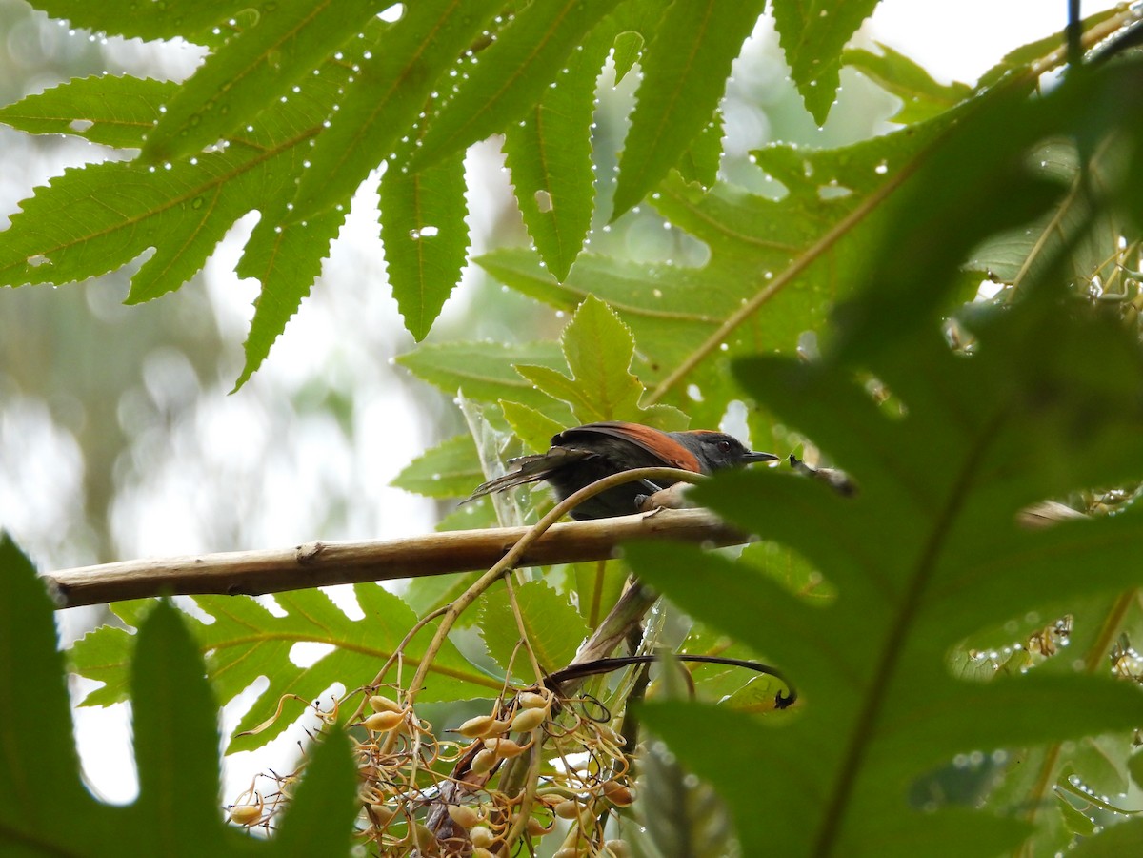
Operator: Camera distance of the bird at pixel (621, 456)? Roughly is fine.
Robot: 607 millimetres.
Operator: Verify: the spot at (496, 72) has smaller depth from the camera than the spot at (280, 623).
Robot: Yep.
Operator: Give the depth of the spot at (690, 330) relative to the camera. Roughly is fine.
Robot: 625 millimetres.
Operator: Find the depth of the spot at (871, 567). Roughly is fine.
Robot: 304 millimetres.
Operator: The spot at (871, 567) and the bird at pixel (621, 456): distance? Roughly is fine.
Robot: 307 millimetres.
